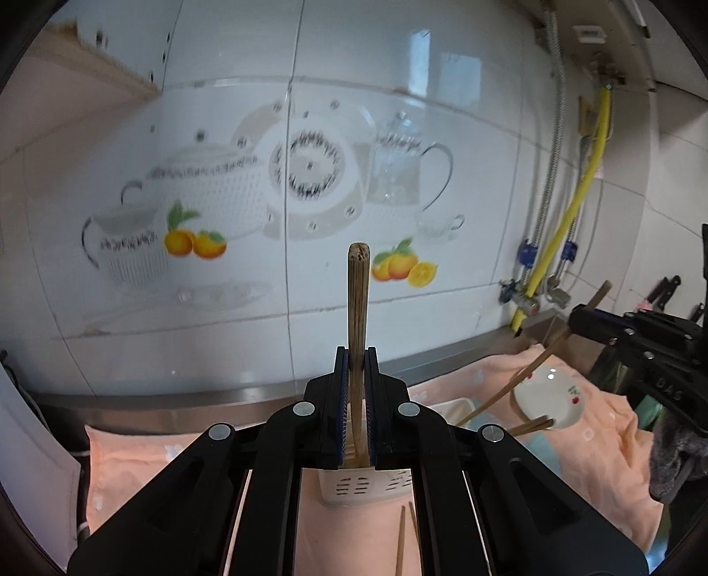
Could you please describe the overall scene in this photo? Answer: The photo shows a kitchen corner with glossy white wall tiles decorated with teapots, cups and fruit. Below them, a peach-coloured cloth is spread out with a white slotted container, a small dish and some chopsticks on it. A black gripper is in the foreground, another is at the right, and a yellow hose runs down the wall.
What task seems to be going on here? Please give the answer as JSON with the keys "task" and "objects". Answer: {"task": "sorting chopsticks into a holder", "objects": ["chopsticks", "white slotted container"]}
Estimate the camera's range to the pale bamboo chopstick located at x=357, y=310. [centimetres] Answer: 10.1 cm
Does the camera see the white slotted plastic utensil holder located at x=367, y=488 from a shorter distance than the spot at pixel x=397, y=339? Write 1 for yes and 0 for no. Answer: 1
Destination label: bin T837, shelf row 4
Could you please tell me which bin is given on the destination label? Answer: Bin T837
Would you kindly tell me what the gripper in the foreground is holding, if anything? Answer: A bundle of wooden chopsticks
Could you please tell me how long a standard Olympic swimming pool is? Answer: A standard Olympic swimming pool is 50 metres long.
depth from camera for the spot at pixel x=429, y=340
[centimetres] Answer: 42.4 cm
